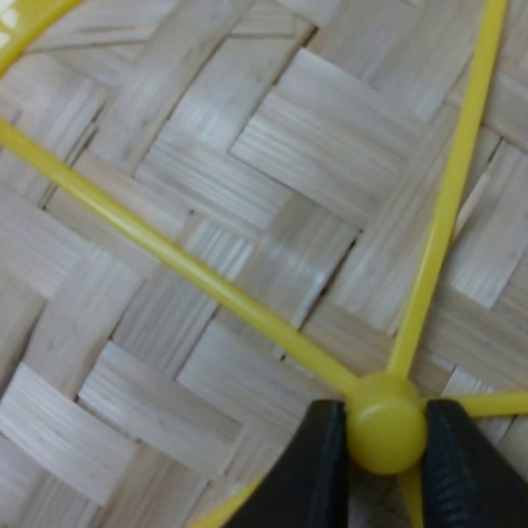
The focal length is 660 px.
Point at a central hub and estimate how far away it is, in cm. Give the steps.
Position in the image: (385, 404)
Edges: (386, 374), (386, 474)
Size in the image = 474 - 374 = 100 px
Real size: about 1.8 cm
Depth = focal length * real size / size in the image = 660 * 1.8 / 100 = 11.9 cm
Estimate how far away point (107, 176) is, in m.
0.127
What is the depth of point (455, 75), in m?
0.131
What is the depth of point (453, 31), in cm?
13.1
